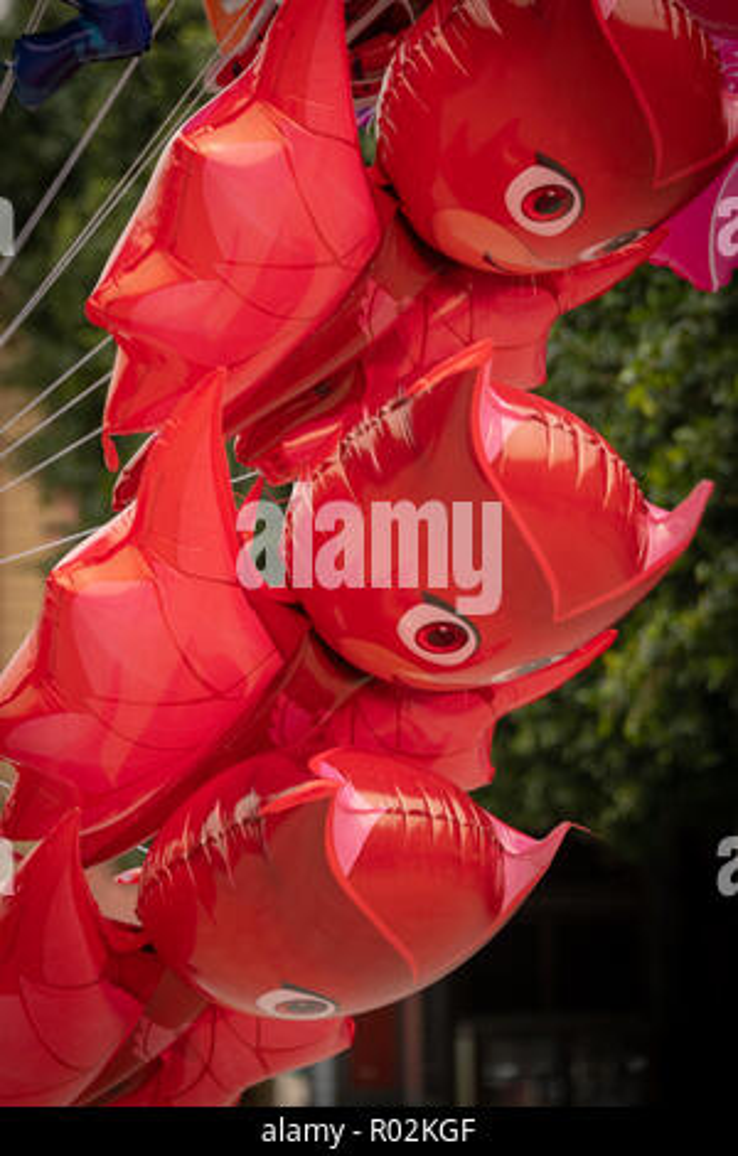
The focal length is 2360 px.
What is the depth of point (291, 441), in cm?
231.6
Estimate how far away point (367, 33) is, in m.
2.40
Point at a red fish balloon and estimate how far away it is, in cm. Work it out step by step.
Location: (330, 884)
Edges: (138, 908), (552, 854)
Apparent size = sqrt((552 - 138)**2 + (908 - 854)**2) = 418 px
Actual size ~ 36.0 cm
Depth = focal length * actual size / apparent size = 2360 * 36.0 / 418 = 203.3 cm
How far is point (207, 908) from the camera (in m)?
2.06
